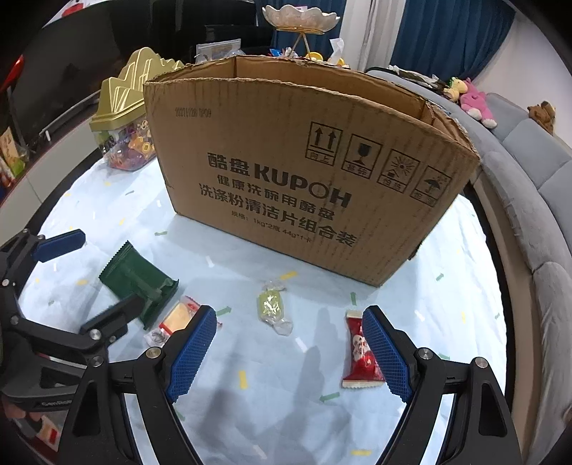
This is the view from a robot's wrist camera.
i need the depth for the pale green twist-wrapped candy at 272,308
17.1 centimetres
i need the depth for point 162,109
11.8 centimetres
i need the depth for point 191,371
7.6 centimetres
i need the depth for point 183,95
10.6 centimetres
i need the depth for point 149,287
16.3 centimetres
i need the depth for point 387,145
9.4 centimetres
